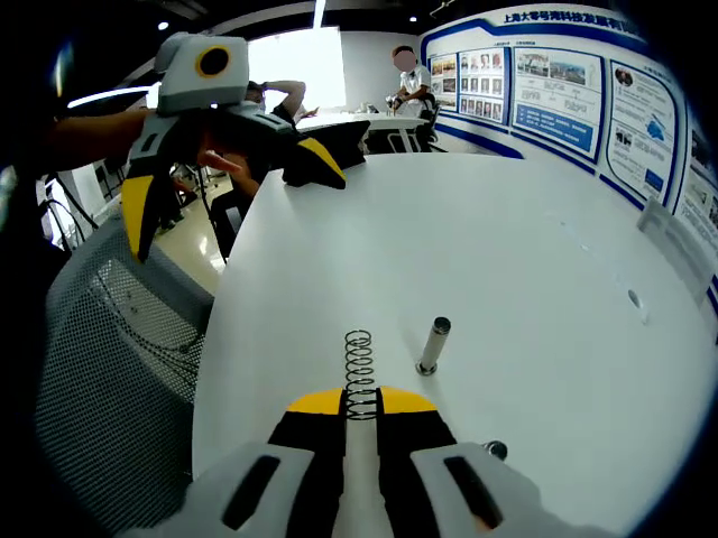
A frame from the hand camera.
[request] distance from the spring located at (359, 374) to point (365, 313)? (Unit: cm)
[reply] Approximately 6.3 centimeters.
[request] is the spring located at (359, 374) closer than 40 centimeters to the camera
[reply] Yes.
[request] Who's closer to the camera, point (470, 90) or point (365, 313)?
[reply] Point (365, 313).
[request] please estimate depth for point (177, 240)
(Unit: cm)
[reply] Approximately 201.4 centimeters.
